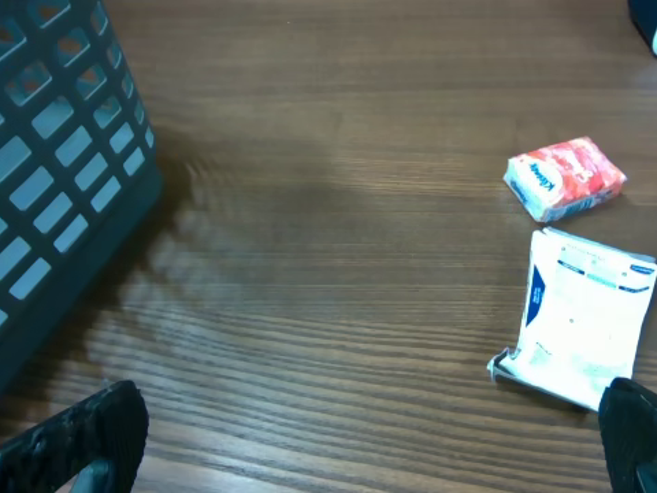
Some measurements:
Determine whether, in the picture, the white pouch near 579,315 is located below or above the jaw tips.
Above

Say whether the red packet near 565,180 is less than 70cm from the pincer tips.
Yep

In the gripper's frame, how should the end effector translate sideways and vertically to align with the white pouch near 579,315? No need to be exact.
Right 13cm; down 9cm

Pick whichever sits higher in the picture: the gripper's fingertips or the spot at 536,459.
The gripper's fingertips

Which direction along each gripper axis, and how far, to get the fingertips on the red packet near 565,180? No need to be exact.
Right 14cm; down 3cm; forward 24cm

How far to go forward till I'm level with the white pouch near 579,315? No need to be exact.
16cm

